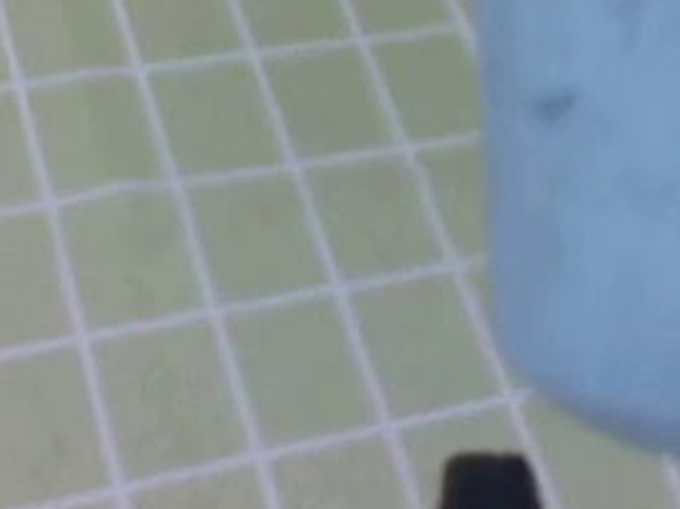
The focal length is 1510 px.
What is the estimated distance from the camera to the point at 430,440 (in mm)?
482

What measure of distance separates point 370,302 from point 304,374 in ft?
0.118

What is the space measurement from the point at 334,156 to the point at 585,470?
140 millimetres

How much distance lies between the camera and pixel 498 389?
1.626 ft

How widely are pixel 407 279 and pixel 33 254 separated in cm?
12.4

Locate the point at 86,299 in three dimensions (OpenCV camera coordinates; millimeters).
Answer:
(-81, 14, 491)

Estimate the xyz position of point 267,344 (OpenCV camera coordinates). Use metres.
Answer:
(-0.023, 0.029, 0.491)

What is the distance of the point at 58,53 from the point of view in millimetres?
544

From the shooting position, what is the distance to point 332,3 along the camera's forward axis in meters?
0.578

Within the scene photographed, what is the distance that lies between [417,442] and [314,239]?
0.080 metres

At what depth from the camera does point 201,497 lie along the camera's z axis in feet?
1.509

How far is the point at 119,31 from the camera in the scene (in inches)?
21.83

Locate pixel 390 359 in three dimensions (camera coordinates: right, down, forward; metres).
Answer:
(0.016, 0.034, 0.495)

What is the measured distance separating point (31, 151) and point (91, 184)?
2.4 cm

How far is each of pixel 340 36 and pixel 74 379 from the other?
175 mm

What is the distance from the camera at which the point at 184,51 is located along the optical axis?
0.554 m

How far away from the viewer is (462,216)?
0.531 m

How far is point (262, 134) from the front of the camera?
0.538m
